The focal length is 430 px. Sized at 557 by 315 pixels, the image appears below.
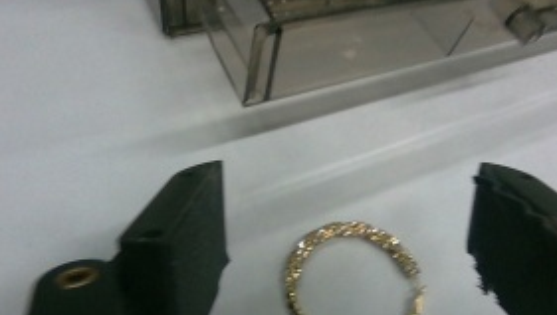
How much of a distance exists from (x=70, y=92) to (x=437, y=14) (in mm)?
132

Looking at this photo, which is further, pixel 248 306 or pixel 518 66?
pixel 518 66

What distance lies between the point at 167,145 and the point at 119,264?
0.092 m

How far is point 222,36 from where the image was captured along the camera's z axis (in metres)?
0.132

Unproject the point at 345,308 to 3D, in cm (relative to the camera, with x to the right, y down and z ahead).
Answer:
(2.1, 4.7, 13.1)

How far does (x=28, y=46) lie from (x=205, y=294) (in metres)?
0.142

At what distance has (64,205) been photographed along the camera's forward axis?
142 millimetres

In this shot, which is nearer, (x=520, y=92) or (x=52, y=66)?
(x=52, y=66)

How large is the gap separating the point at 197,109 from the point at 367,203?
2.91 inches

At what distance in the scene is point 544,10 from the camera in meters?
0.152

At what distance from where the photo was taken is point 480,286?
0.140 metres

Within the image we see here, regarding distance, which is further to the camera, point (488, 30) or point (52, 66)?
point (52, 66)

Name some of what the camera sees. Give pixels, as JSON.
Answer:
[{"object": "gold ring-shaped hoop", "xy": [355, 292]}]

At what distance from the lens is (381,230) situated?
0.486 ft

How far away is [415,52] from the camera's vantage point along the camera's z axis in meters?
0.144

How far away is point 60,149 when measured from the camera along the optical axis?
0.153 metres

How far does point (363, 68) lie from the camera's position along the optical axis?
139 mm

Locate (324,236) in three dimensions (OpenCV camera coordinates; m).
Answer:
(0.016, 0.027, 0.144)
